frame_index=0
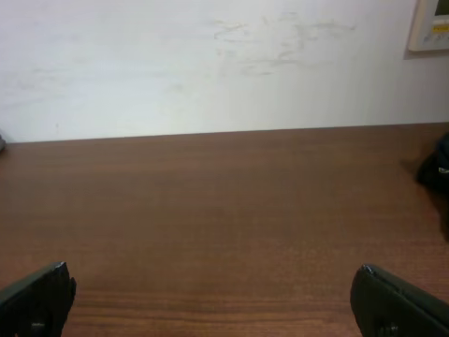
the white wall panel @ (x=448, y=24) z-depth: 52.8 cm
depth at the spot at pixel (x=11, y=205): 43.3 cm
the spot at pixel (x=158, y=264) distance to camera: 32.5 cm
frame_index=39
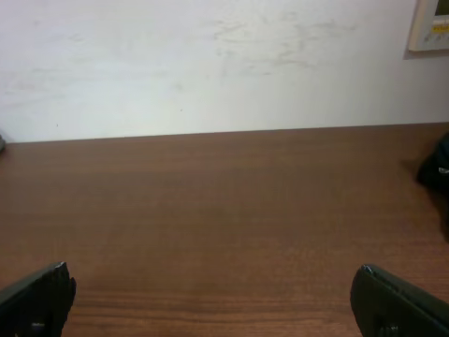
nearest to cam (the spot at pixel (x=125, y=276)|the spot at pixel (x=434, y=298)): the spot at pixel (x=434, y=298)
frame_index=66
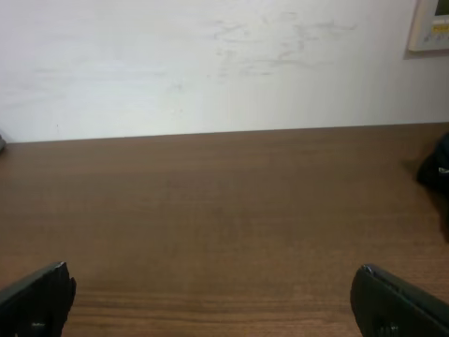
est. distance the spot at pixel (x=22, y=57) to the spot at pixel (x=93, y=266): 45.7 cm
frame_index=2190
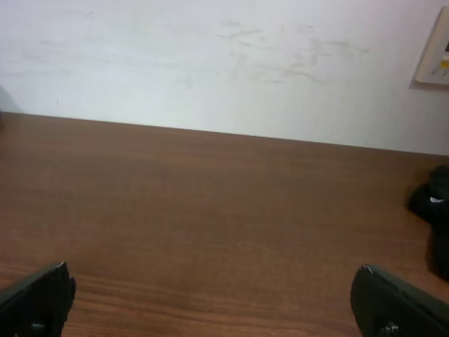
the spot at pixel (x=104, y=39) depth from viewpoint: 54.2 cm
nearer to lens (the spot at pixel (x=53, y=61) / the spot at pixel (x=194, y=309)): the spot at pixel (x=194, y=309)
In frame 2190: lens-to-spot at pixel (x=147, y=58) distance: 55.9 cm
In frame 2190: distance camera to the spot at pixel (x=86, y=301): 26.8 cm
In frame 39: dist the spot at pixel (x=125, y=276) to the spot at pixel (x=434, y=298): 29.8 cm
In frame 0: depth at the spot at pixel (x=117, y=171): 50.3 cm
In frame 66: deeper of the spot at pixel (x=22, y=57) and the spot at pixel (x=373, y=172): the spot at pixel (x=22, y=57)
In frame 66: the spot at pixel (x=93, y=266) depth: 32.6 cm
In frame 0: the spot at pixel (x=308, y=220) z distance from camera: 37.9 cm
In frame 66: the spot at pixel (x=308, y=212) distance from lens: 39.1 cm
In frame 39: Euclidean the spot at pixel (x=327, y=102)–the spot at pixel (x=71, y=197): 49.4 cm
